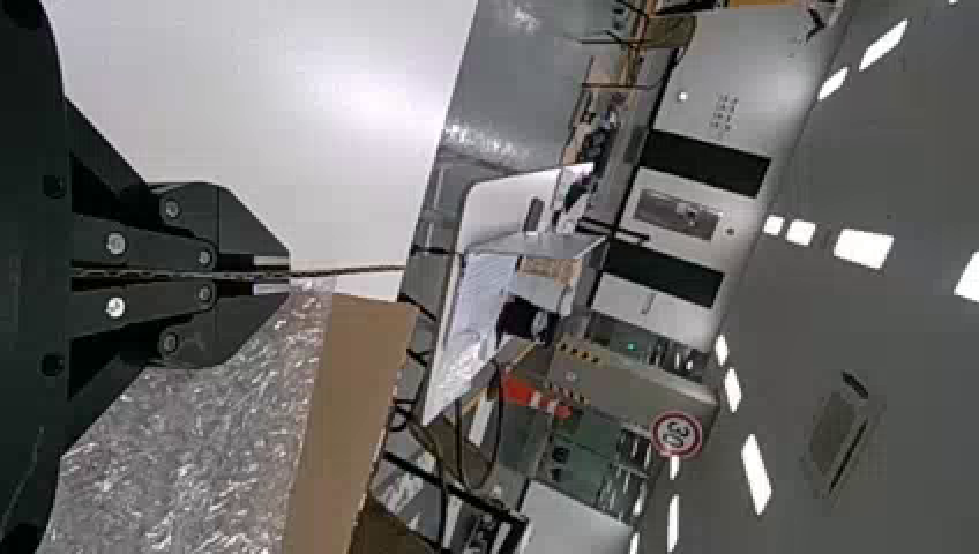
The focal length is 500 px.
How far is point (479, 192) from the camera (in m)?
1.03
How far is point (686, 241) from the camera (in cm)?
946.4
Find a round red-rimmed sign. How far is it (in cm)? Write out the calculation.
Location: (677, 432)
Opposite edges: (654, 435), (703, 435)
Span in pixels = 703 − 654 = 49 px
Real span ≈ 42.8 cm
Depth = focal length × real span / span in pixels = 500 × 42.8 / 49 = 436.7 cm
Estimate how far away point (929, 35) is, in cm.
471.2
